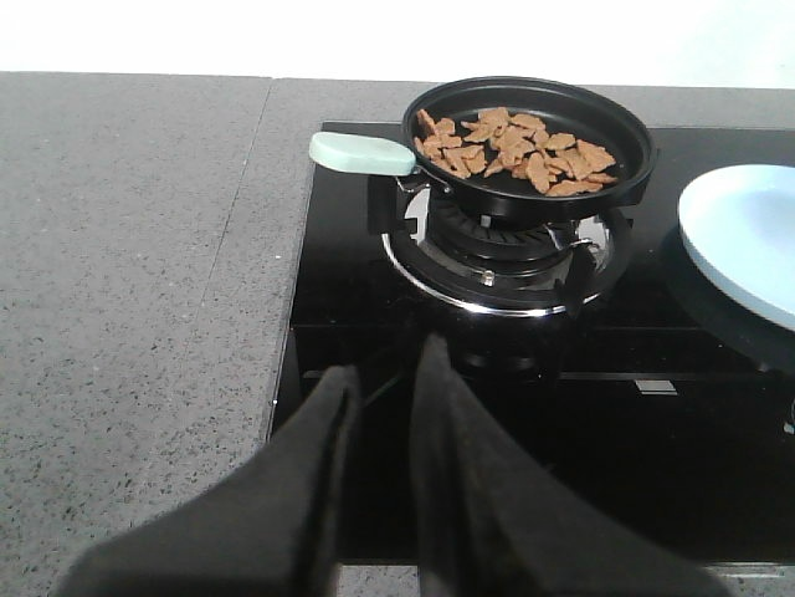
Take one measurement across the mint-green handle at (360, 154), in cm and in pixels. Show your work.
Actual size ≈ 6.1 cm
Opposite edges: (309, 149), (415, 160)
Size in pixels = √((415 − 309)² + (160 − 149)²) = 107 px
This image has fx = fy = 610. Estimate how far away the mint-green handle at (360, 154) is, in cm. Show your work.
Depth = focal length × actual size / size in pixels = 610 × 6.1 / 107 = 34.8 cm
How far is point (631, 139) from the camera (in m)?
0.41
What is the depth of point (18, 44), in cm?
63.3
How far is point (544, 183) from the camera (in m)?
0.39
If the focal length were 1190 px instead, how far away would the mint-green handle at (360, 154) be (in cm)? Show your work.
Depth = focal length × actual size / size in pixels = 1190 × 6.1 / 107 = 67.8 cm
